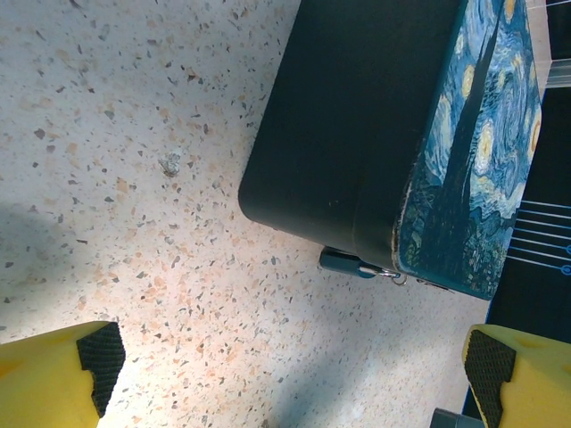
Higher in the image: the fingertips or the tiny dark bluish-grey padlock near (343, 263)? the tiny dark bluish-grey padlock near (343, 263)
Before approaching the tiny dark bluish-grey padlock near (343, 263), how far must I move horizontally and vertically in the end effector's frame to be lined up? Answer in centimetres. right by 2.9 centimetres, down by 3.9 centimetres
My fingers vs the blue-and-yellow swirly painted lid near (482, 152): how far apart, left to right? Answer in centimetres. right by 7.9 centimetres
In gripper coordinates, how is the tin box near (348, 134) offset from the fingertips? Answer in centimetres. right by 1.9 centimetres, up by 4.3 centimetres, forward by 5.0 centimetres
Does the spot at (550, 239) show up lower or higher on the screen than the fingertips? higher
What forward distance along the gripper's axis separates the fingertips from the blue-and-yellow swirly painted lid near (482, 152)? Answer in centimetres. roughly 7.4 centimetres
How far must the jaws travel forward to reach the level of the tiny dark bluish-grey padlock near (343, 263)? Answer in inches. roughly 3.6 inches
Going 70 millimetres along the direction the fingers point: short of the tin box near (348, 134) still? no
